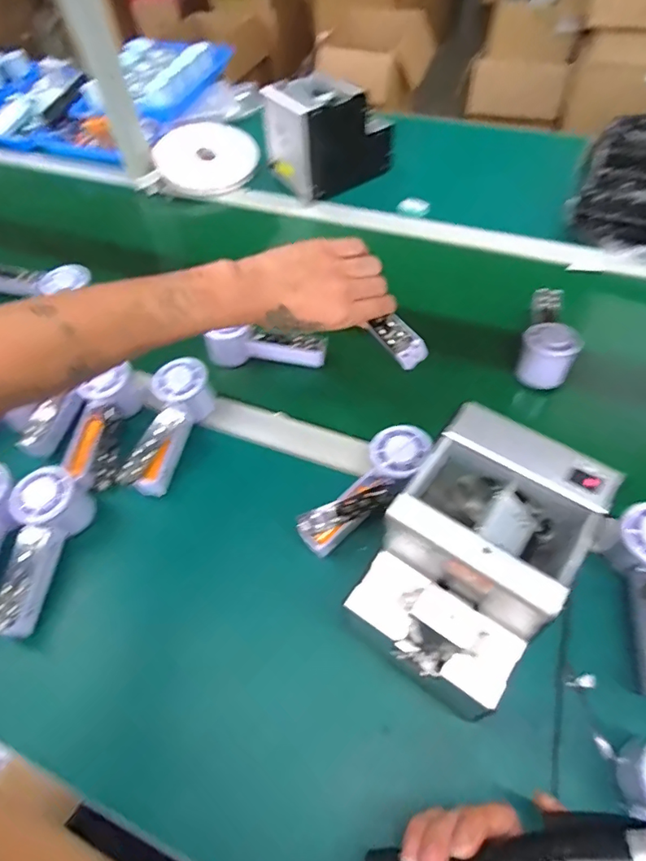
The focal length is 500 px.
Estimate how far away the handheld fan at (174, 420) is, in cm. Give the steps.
Endpoints: (194, 357), (148, 496)
True size: about 16.2 cm
Apparent size = sqrt((194 - 148)^2 + (496 - 357)^2) = 146 px
Depth = focal length * true size / apparent size = 500 * 16.2 / 146 = 55.5 cm
